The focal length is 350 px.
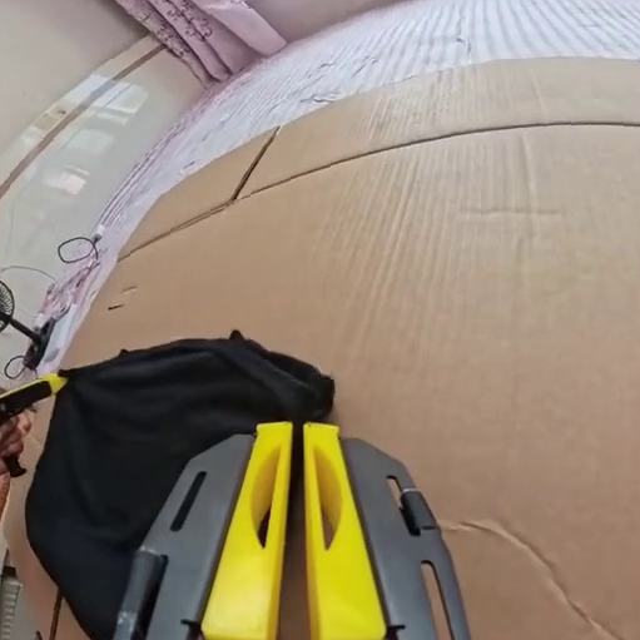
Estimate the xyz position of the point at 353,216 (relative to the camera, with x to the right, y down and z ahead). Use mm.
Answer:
(39, -121, 411)

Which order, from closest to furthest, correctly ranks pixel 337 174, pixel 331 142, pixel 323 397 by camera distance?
pixel 323 397, pixel 337 174, pixel 331 142

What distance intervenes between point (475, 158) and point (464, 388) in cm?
28.5

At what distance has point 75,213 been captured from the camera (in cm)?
146.0

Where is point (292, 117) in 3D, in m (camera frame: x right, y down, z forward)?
(-0.064, -0.552, 0.902)

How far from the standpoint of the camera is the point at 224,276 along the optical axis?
49.2 centimetres

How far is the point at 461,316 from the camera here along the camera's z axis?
256mm

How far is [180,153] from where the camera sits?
142.6 centimetres

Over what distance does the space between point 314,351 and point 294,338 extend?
0.107 feet

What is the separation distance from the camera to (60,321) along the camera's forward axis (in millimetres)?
1031

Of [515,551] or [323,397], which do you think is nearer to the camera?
[515,551]

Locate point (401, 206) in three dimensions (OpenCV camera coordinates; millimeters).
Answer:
(86, -125, 377)

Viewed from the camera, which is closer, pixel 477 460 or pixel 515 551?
pixel 515 551

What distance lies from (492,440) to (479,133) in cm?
38.0

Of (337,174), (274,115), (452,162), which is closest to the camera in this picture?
(452,162)

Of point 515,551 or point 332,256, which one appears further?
point 332,256

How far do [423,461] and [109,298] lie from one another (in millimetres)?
858

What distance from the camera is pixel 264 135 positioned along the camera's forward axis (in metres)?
0.805

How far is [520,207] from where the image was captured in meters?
0.294

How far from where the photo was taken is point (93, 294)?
94.9cm

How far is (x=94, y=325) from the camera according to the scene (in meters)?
0.771

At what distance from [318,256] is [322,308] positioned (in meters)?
0.083

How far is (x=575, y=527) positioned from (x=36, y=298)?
1780 mm
